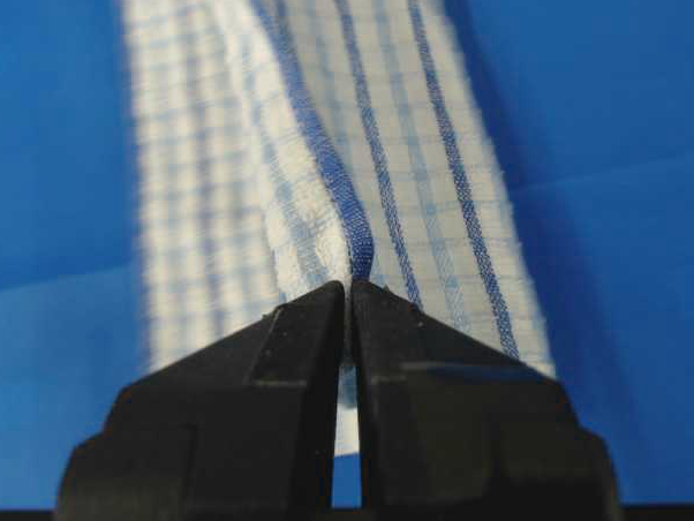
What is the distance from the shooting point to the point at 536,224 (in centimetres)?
25.8

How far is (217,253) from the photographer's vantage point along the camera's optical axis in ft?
0.903

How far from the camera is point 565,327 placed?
0.797 ft

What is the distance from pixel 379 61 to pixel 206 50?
72mm

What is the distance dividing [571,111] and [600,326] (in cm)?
8.1

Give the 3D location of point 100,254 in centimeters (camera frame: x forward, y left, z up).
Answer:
(29.2, 9.6, 0.2)

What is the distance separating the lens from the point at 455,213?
0.855 ft

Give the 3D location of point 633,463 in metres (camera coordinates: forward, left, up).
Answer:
(0.224, -0.086, -0.061)

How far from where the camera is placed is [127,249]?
0.951 ft

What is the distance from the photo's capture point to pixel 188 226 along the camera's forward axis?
0.283 m

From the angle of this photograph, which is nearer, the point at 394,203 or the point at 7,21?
the point at 394,203

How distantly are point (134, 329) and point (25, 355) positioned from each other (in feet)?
0.147

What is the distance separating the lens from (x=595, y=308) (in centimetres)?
24.3

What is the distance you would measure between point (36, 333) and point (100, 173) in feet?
0.227

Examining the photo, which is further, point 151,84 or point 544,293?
point 151,84

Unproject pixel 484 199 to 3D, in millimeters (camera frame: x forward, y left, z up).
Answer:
(261, -48, 21)

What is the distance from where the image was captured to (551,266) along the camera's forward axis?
0.251 meters

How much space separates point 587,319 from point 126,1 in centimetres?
23.6

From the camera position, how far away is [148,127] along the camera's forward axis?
30.4 cm

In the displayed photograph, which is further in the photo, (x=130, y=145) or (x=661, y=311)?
(x=130, y=145)

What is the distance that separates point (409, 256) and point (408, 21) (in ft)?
0.324
